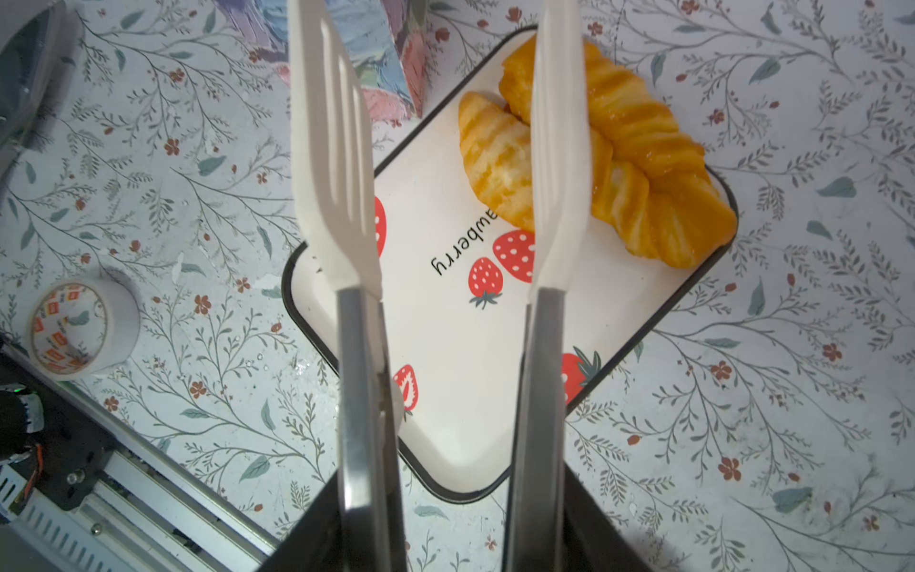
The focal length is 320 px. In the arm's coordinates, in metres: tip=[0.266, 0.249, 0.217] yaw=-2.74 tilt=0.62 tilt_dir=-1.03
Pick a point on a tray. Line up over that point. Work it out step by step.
Tray: pixel (452, 338)
Spot straight below the gripper: (477, 374)
Error right in the picture ≈ -0.023 m
Error up in the picture ≈ 0.029 m
Picture right, in the arm's axes = (cos(yaw), sin(yaw)) = (cos(-2.74), sin(-2.74)) = (-0.920, -0.391)
Picture up, in the arm's axes = (-sin(yaw), cos(yaw)) = (0.391, -0.920)
Move = error right × picture right + error up × picture up = -0.023 × (-0.920, -0.391) + 0.029 × (0.391, -0.920) = (0.032, -0.018) m
New position = tip + move = (0.266, 0.249) + (0.032, -0.018) = (0.298, 0.231) m
Distance to move = √(0.032² + (-0.018)²) = 0.037 m
Lined up to begin with (within 0.02 m)? 0.037 ≥ 0.02, so no
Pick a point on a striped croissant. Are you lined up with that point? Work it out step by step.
Striped croissant: pixel (655, 195)
Spot straight below the gripper: (477, 374)
Error right in the picture ≈ 0.145 m
Error up in the picture ≈ 0.137 m
Picture right, in the arm's axes = (cos(yaw), sin(yaw)) = (cos(-2.74), sin(-2.74)) = (-0.920, -0.391)
Picture up, in the arm's axes = (-sin(yaw), cos(yaw)) = (0.391, -0.920)
Move = error right × picture right + error up × picture up = 0.145 × (-0.920, -0.391) + 0.137 × (0.391, -0.920) = (-0.080, -0.183) m
New position = tip + move = (0.266, 0.249) + (-0.080, -0.183) = (0.186, 0.066) m
Distance to move = √((-0.080)² + (-0.183)²) = 0.200 m
Lined up (within 0.02 m)? 0.200 ≥ 0.02, so no
